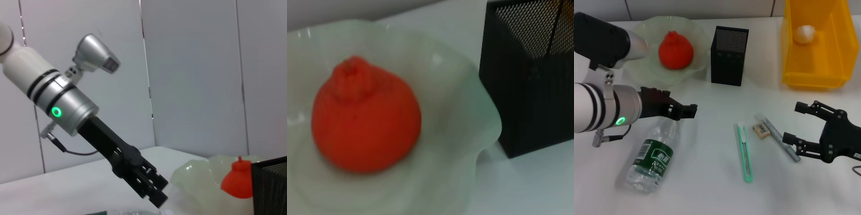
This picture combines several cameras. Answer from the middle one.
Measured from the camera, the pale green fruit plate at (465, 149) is 284 millimeters away.
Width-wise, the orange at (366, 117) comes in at 78 millimeters.
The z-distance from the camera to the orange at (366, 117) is 267 millimeters.
